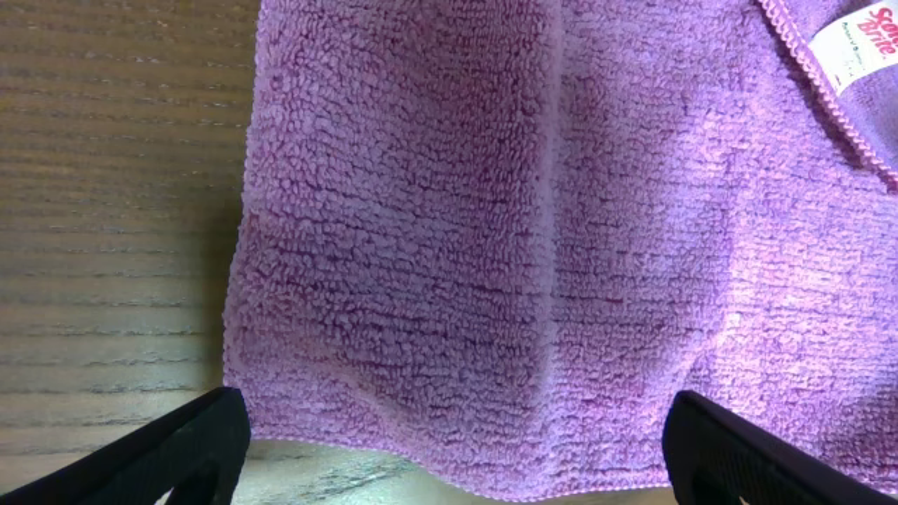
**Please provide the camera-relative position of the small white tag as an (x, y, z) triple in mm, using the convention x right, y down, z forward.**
(136, -70, 154)

